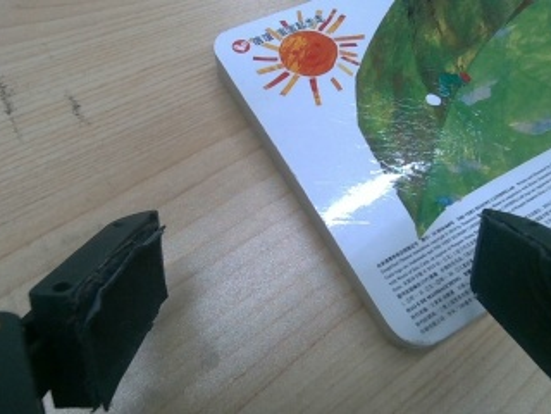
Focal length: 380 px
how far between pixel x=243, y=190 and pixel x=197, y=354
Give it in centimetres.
5.3 centimetres

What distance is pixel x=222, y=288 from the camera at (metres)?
0.113 metres

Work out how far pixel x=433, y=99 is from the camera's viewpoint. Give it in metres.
0.132 metres

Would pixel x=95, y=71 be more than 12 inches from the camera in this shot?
no

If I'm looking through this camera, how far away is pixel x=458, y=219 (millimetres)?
115 millimetres

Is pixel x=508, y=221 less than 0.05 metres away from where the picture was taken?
no

